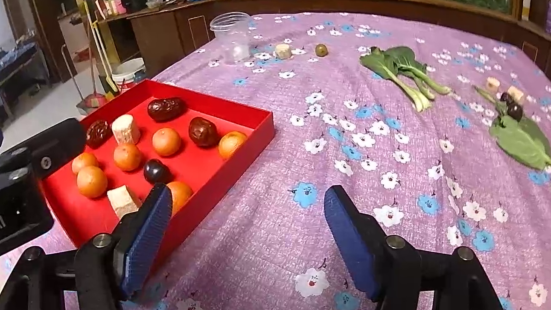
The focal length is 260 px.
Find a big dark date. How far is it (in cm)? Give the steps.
Location: (161, 109)
Edge pixels: (147, 112), (186, 107)
Size in the image = √((186 − 147)² + (112 − 107)²) = 39 px
Physical size ≈ 5.4 cm
Depth = focal length × physical size ÷ size in the image = 260 × 5.4 ÷ 39 = 36.0 cm
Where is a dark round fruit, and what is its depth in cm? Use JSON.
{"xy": [157, 171], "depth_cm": 25.0}
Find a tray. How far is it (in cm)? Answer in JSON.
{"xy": [83, 217], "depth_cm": 22.4}
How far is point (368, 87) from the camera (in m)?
0.353
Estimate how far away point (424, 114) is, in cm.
28.6
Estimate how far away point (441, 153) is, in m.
0.227
